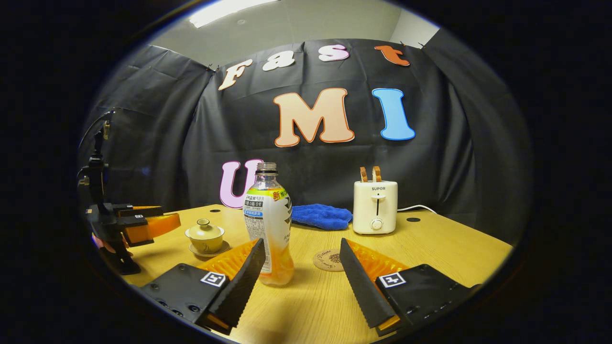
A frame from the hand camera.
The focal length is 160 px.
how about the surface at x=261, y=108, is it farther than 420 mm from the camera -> Yes
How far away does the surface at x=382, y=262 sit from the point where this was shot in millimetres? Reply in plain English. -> It's roughly 87 mm from the lens.
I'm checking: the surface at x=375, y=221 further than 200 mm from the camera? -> Yes
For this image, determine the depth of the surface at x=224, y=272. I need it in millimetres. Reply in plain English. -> About 72 mm from the camera.
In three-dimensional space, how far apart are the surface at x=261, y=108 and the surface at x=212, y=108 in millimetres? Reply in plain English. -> I'd say 510 mm.
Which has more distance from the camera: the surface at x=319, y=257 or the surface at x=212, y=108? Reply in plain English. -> I'd go with the surface at x=212, y=108.
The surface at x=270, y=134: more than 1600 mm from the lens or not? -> No
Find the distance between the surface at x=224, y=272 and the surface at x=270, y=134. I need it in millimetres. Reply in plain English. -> My estimate is 803 mm.
